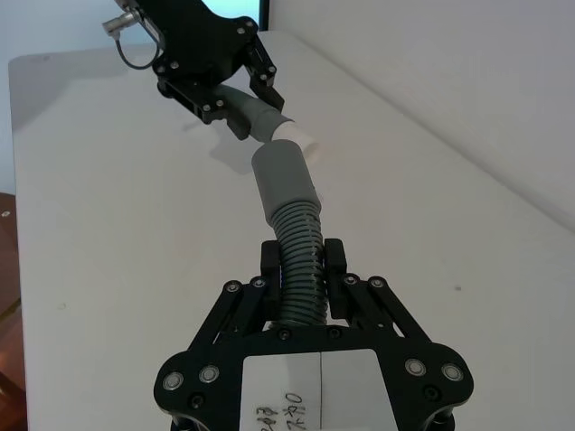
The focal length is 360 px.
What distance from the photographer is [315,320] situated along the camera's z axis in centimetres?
15.0

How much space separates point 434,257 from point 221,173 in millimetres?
241

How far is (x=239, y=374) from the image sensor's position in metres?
0.108

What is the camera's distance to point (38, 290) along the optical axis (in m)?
0.295

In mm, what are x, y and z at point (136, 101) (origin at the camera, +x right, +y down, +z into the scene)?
(-219, -165, 512)

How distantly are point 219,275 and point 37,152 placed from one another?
11.62 inches

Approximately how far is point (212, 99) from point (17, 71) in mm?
513

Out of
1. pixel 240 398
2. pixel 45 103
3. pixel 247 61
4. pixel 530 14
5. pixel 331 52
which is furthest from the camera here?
pixel 331 52

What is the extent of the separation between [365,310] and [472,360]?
0.188m

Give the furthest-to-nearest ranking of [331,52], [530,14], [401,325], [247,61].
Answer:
1. [331,52]
2. [530,14]
3. [247,61]
4. [401,325]

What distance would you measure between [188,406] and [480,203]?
1.231ft

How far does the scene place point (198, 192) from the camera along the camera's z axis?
38.3 centimetres

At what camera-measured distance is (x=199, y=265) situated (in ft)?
1.041

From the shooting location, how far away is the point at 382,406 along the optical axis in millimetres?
97

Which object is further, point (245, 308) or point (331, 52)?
point (331, 52)

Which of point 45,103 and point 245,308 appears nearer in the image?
point 245,308

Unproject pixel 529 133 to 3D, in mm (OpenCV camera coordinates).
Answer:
(263, -90, 381)

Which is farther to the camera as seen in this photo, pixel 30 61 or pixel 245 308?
pixel 30 61

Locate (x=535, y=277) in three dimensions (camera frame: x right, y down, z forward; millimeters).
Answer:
(227, 57, 320)

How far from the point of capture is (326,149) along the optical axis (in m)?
0.447

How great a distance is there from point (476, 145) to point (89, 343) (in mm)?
465

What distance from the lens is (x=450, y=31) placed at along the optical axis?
417mm

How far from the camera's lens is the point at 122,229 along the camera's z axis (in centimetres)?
34.5
